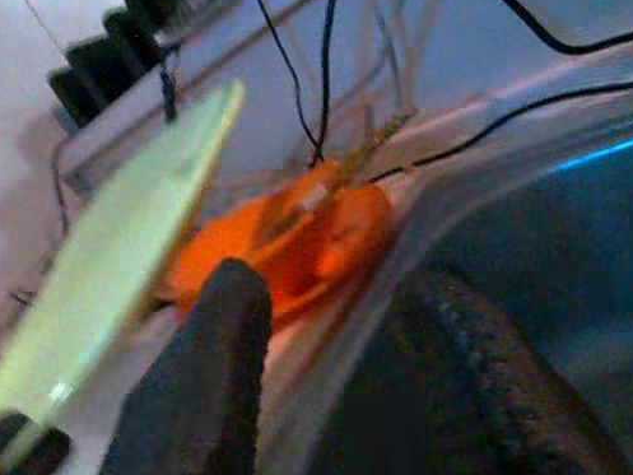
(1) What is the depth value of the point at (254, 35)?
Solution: 0.509 meters
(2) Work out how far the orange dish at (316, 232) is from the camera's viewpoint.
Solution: 0.375 meters
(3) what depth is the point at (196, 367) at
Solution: 0.067 meters
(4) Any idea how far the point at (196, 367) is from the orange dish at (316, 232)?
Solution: 0.309 meters
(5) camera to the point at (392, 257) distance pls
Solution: 0.376 meters
